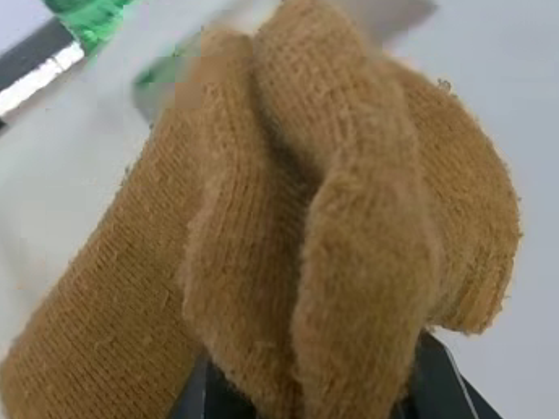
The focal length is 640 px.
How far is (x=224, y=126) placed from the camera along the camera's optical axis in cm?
7.9

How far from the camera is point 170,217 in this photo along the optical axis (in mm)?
98

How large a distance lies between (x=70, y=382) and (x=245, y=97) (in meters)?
0.051

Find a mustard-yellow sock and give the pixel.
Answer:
(302, 246)

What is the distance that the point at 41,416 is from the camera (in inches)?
3.72

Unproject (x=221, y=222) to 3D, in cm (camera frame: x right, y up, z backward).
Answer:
(-0.6, -0.1, -6.9)

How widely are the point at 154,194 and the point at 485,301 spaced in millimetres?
51

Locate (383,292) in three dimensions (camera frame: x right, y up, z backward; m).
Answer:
(0.010, -0.008, -0.061)

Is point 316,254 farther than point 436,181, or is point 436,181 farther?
point 436,181

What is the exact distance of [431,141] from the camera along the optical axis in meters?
0.088

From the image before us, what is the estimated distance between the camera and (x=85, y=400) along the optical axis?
0.306ft

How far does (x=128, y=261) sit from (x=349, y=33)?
0.049 m

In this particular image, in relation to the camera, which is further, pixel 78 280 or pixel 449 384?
pixel 78 280

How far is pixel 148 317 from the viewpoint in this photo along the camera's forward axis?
0.317ft

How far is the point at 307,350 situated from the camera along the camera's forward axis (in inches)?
2.39

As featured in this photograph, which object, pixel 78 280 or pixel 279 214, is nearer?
pixel 279 214

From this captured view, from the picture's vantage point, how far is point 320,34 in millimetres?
78

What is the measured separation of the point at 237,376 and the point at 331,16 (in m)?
0.046
